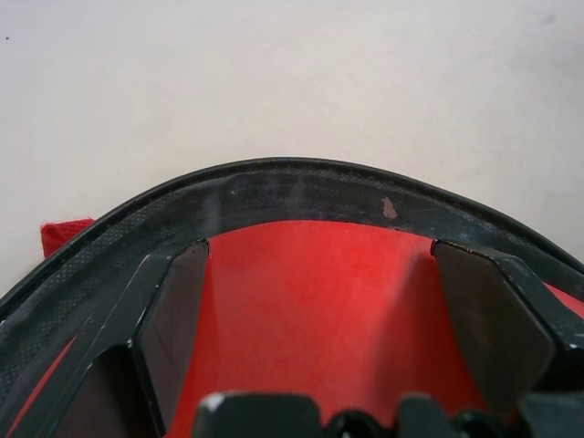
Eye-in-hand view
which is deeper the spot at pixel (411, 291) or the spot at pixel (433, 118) The spot at pixel (433, 118).
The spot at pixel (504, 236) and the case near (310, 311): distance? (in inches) 2.8in.
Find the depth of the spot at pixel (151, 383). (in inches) 2.4in.
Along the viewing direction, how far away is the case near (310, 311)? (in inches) 3.9in.
